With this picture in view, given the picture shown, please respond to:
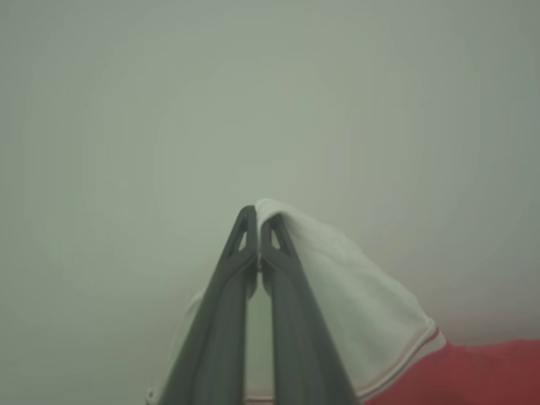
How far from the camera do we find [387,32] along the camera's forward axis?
206 millimetres

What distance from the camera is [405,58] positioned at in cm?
20.2

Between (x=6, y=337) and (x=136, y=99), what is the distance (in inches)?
8.42

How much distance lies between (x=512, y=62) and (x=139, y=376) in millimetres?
412

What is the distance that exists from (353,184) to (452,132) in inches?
4.13

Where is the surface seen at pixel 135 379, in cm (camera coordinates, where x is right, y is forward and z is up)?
(-11.4, 23.3, -15.1)

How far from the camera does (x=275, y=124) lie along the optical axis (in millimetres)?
200

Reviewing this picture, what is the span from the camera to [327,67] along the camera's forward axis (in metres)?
0.203

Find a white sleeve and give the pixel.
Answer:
(358, 298)

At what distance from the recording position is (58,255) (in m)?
0.196

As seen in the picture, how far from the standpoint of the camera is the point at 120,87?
0.228 m

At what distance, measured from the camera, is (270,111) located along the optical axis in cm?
20.1

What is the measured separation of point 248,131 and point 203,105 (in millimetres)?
44

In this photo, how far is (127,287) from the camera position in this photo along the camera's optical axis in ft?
0.675

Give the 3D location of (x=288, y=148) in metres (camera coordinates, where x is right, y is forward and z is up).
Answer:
(0.014, 0.199, 0.040)
